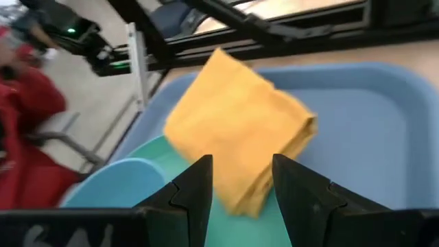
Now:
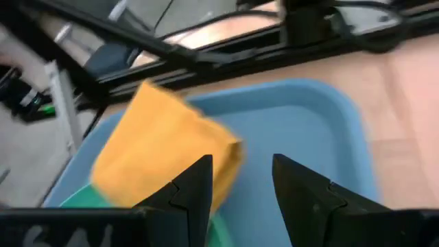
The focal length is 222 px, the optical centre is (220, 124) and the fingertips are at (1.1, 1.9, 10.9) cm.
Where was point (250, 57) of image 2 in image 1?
[325, 35]
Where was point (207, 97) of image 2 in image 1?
[277, 71]
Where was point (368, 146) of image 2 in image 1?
out of view
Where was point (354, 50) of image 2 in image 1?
out of view
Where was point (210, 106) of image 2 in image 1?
[279, 80]
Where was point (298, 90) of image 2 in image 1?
[376, 75]
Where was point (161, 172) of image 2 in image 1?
[232, 135]
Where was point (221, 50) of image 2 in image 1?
[293, 23]
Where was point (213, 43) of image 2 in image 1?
[286, 15]
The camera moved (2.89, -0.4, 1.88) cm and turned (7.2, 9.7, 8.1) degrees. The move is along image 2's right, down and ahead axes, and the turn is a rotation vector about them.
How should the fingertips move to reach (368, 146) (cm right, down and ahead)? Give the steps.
Same point in image 1: out of view, so can't triangulate
Depth by eye ~ 15.4 cm
Right of the camera = (x - centre x) * depth / focal length = (368 - 220) * 15.4 / 222 = 10.3 cm
Down from the camera = (y - centre y) * depth / focal length = (146 - 124) * 15.4 / 222 = 1.5 cm
Offset = (right, down, depth) - fingertips = (10.3, 1.5, 15.4) - (1.1, 1.9, 10.9) = (9.2, -0.4, 4.5) cm
Between the fingers? no
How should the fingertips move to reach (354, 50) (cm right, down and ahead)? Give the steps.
Same point in image 1: out of view, so can't triangulate
Depth by eye ~ 23.5 cm
Right of the camera = (x - centre x) * depth / focal length = (354 - 220) * 23.5 / 222 = 14.2 cm
Down from the camera = (y - centre y) * depth / focal length = (50 - 124) * 23.5 / 222 = -7.8 cm
Offset = (right, down, depth) - fingertips = (14.2, -7.8, 23.5) - (1.1, 1.9, 10.9) = (13.1, -9.7, 12.6) cm
Between the fingers? no
